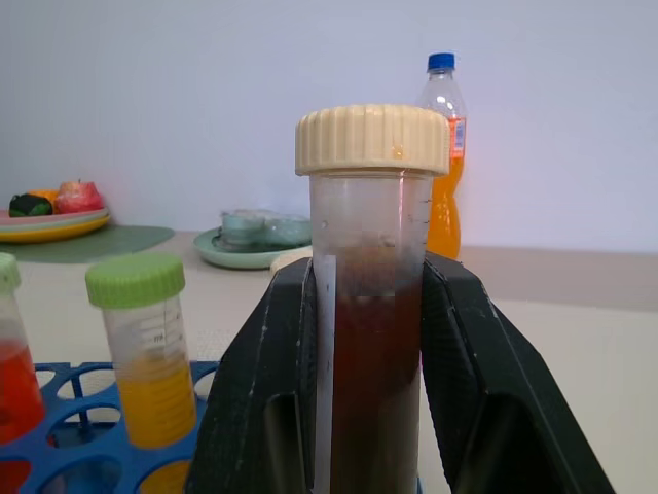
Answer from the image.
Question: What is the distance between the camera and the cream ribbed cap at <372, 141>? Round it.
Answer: Roughly 7 centimeters

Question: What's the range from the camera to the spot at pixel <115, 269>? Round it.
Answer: Roughly 15 centimeters

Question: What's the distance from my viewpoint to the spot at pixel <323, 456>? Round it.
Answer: Roughly 9 centimeters

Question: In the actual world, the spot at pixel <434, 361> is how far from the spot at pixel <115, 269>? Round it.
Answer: Roughly 13 centimeters

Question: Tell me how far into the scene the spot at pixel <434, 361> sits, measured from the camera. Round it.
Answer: Roughly 8 centimeters

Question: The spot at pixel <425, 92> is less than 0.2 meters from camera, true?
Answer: No

